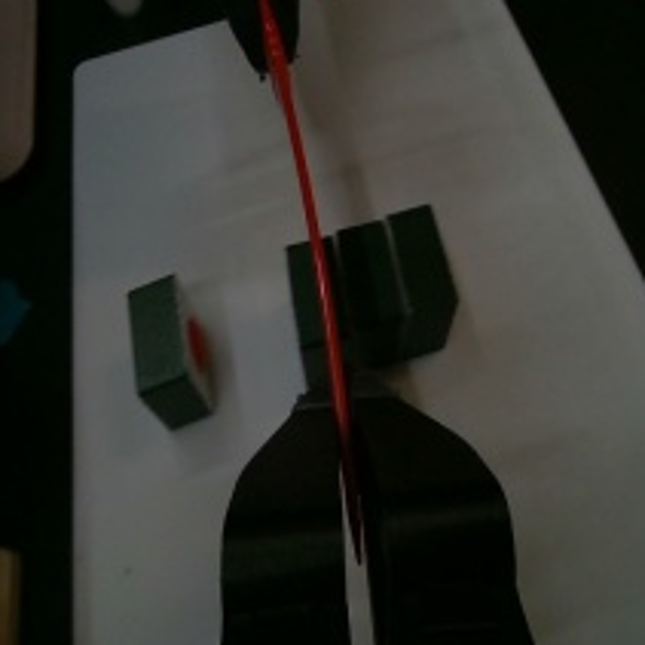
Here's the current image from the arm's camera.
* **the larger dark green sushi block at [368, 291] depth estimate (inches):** 7.0
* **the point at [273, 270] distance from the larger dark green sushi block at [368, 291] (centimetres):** 6.4
